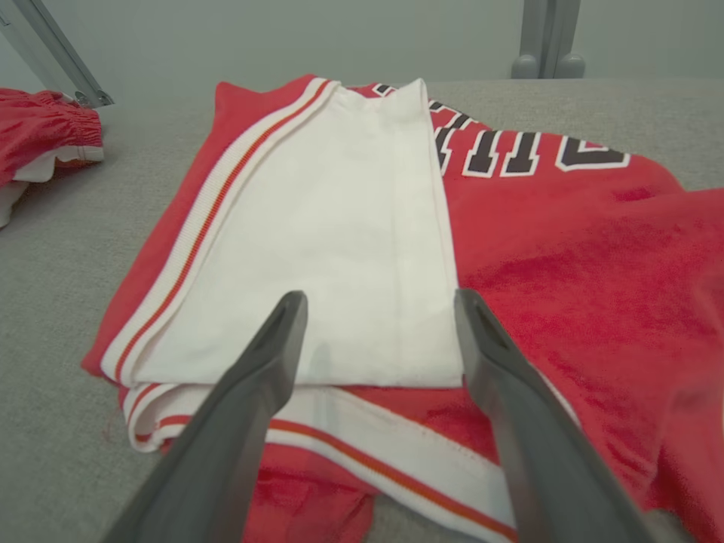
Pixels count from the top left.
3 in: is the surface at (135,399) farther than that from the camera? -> Yes.
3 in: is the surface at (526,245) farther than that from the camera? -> Yes.
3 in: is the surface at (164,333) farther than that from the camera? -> Yes.
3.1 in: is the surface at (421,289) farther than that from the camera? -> Yes.
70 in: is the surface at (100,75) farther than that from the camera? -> No.
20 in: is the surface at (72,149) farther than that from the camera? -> No.
